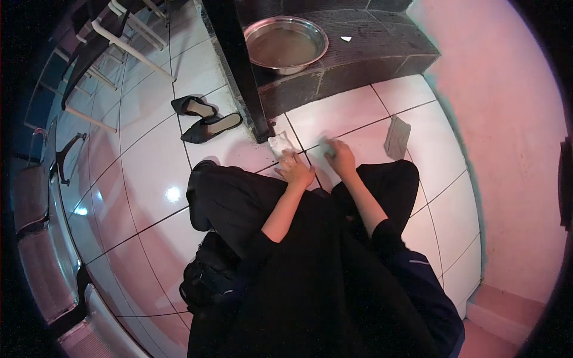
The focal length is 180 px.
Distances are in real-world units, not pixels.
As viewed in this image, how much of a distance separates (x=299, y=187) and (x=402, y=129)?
0.498m

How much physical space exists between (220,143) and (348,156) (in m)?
0.438

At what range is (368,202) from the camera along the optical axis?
43.1cm

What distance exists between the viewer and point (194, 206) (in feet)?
1.781

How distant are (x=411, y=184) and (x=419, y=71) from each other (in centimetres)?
65.6

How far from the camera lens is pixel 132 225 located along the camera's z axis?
0.579 meters

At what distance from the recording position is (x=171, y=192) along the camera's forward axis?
22.74 inches

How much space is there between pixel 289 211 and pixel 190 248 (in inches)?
15.59

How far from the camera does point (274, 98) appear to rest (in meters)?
0.506

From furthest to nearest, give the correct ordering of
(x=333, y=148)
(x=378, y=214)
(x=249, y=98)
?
(x=333, y=148)
(x=378, y=214)
(x=249, y=98)

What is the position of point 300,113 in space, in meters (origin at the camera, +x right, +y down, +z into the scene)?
(0.032, -0.257, 0.635)

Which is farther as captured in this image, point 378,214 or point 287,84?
point 287,84

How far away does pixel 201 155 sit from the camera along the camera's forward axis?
607mm

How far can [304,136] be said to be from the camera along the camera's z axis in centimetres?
62.3

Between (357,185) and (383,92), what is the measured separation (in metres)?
0.485

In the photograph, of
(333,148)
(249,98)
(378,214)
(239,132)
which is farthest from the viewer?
(239,132)

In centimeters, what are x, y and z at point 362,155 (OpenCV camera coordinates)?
(25.7, -10.4, 62.5)

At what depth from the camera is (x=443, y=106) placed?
25.09 inches

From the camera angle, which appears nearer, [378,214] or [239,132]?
[378,214]

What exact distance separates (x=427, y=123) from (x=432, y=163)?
18.9 cm

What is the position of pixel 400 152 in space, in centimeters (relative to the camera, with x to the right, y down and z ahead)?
(43.0, -12.2, 62.4)

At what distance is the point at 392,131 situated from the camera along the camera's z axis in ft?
2.043

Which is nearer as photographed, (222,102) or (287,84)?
(287,84)
